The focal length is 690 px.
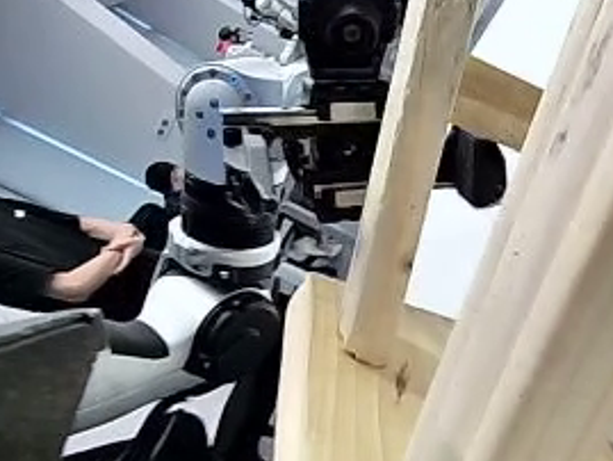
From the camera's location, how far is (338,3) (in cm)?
29.2

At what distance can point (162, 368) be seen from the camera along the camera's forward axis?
47.2 cm

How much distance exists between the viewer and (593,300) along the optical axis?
7.7cm

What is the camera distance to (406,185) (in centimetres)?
20.7

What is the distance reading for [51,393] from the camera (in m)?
0.088

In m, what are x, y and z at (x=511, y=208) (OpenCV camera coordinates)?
(0.031, -0.003, 0.103)

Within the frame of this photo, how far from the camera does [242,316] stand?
477 millimetres

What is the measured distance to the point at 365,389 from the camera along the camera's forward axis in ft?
0.708

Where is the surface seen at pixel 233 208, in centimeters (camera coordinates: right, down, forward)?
(-4.6, -1.3, 46.5)

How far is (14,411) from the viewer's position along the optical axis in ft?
0.267

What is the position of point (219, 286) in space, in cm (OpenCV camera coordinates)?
(-5.9, 3.9, 49.3)

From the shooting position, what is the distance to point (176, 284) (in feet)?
1.615
